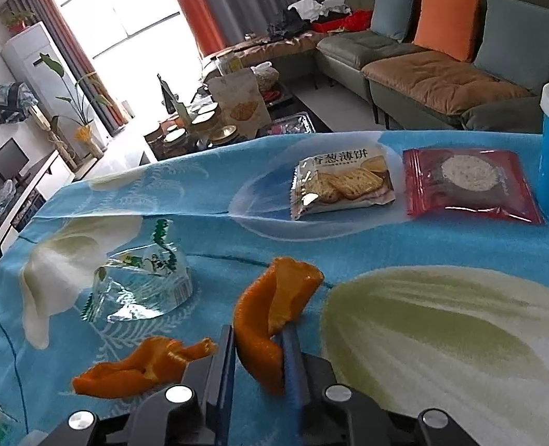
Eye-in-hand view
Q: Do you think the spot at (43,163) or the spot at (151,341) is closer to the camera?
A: the spot at (151,341)
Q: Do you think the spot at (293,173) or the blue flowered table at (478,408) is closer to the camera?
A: the blue flowered table at (478,408)
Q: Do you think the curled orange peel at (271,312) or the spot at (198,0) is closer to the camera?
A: the curled orange peel at (271,312)
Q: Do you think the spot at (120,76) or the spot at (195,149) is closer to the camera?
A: the spot at (195,149)
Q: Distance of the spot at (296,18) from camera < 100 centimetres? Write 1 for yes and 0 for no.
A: 0
